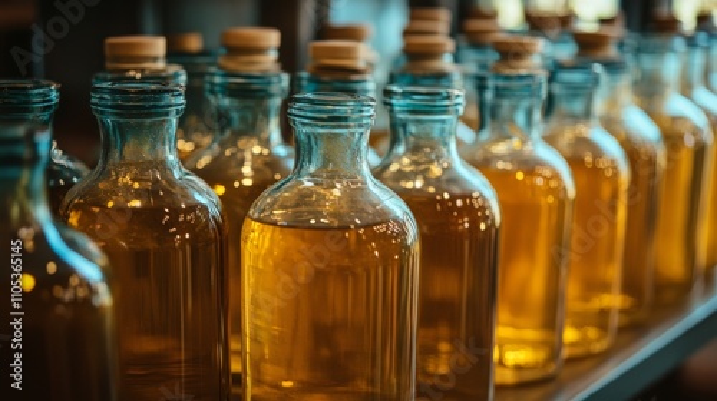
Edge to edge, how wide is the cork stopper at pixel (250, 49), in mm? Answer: It's about 34 millimeters across.
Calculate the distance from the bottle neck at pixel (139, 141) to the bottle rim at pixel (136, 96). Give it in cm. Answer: Straight line: 2.8 centimeters.
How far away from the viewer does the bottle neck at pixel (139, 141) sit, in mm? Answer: I'd say 737 millimeters.
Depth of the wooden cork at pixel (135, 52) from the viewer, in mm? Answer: Somewhere near 808 millimeters.
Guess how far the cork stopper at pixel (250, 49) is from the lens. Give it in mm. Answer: Maybe 836 millimeters.
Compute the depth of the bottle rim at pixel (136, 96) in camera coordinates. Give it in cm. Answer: 71.7 centimeters from the camera.
